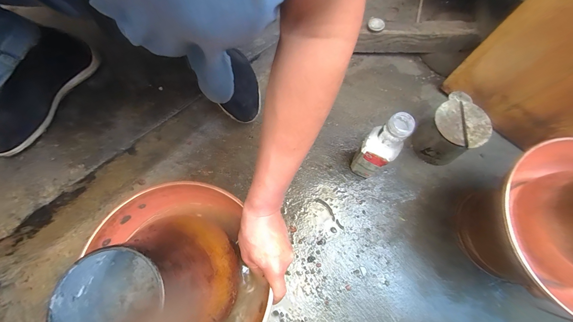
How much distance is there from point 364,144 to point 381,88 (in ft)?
0.816

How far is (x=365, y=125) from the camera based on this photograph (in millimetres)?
608

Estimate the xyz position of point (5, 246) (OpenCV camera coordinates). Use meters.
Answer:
(-0.487, 0.149, 0.436)

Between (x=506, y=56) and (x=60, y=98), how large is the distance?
99.4cm

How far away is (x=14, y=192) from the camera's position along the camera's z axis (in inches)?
17.31

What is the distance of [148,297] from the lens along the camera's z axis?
0.394 meters

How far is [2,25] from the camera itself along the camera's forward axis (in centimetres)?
36.7

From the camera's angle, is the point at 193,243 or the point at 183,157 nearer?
the point at 193,243

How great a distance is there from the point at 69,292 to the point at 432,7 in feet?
3.118

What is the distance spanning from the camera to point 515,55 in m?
0.591

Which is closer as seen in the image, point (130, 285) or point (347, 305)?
point (130, 285)

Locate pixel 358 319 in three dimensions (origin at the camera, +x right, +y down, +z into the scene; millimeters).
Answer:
(137, 303, 481)

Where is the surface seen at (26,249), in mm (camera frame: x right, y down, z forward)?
(-489, 166, 473)

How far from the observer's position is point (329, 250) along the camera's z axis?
0.518 metres

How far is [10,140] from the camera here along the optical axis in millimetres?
434

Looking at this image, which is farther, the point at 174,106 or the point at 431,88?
the point at 431,88

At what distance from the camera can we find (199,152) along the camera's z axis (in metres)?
0.574

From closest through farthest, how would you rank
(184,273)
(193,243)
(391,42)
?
(184,273) → (193,243) → (391,42)

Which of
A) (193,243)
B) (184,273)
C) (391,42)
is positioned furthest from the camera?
(391,42)

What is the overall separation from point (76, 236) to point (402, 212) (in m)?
0.684

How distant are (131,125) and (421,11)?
793 mm

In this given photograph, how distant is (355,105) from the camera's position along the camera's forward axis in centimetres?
63.3

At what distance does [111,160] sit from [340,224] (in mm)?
468
